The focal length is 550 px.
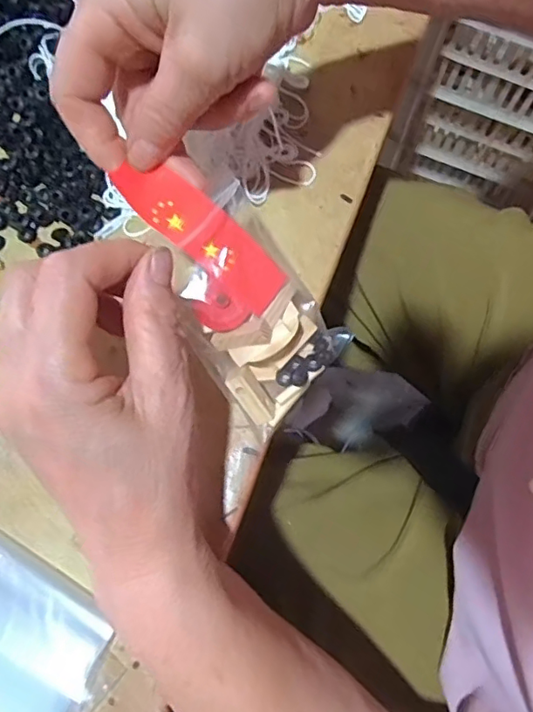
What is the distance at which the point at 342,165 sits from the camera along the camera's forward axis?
0.326 meters

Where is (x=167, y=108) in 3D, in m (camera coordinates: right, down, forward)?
(-0.039, -0.100, 0.225)

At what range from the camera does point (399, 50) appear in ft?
1.094

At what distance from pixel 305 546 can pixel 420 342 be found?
7.86 inches

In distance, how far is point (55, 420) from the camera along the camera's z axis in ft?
0.641

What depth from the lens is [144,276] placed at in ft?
0.730

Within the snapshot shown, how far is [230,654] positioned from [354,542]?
19.9 cm

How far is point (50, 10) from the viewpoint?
0.339 metres

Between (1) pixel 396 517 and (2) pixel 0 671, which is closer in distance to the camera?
(2) pixel 0 671

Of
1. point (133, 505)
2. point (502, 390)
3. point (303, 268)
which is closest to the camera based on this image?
point (133, 505)

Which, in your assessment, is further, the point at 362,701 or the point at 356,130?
the point at 356,130

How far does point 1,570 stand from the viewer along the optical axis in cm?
28.1

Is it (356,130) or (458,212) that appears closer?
(356,130)

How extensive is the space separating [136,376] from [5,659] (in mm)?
165

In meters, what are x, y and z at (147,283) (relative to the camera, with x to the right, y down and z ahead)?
(-0.046, -0.029, 0.222)

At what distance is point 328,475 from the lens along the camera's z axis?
0.449 m

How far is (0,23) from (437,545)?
459 mm

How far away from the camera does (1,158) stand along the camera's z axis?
0.336 metres

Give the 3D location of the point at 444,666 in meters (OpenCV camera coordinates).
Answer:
(0.121, 0.209, 0.366)

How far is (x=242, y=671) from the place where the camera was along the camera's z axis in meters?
0.227

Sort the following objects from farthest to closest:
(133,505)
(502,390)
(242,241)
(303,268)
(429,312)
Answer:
(429,312), (502,390), (303,268), (242,241), (133,505)

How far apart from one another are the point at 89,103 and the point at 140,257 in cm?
6.9

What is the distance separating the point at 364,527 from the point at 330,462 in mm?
64
